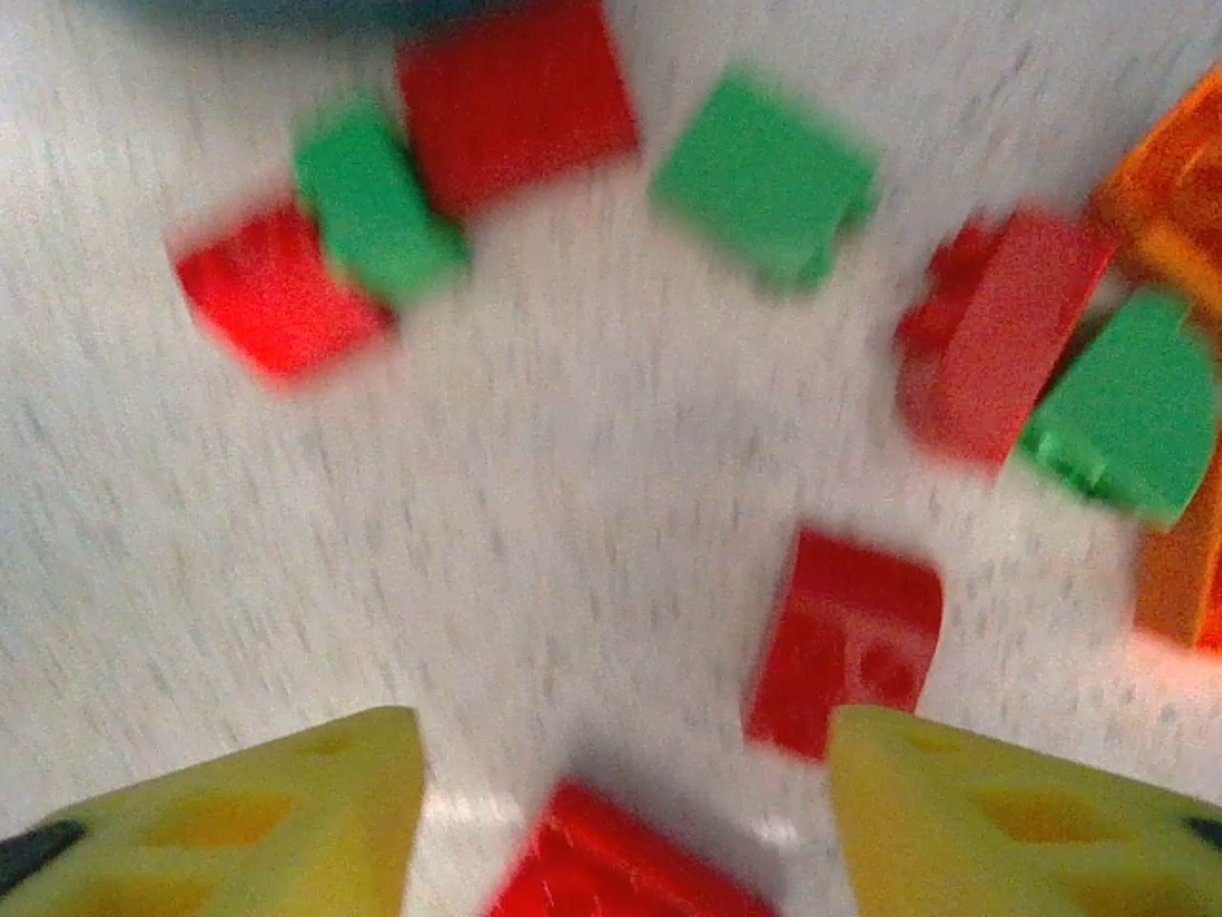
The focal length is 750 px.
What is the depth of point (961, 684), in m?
0.17
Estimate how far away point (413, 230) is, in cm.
14.9
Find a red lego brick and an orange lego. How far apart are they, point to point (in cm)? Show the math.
Red lego brick: at (516, 96), depth ≈ 15.6 cm
Orange lego: at (1159, 201), depth ≈ 14.1 cm
Difference across the image ≈ 12.8 cm
Depth difference = 15.6 - 14.1 = 1.5 cm
Total distance = sqrt(difference across the image^2 + depth difference^2) = sqrt(12.8^2 + 1.5^2) = 12.9 cm
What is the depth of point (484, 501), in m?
0.18
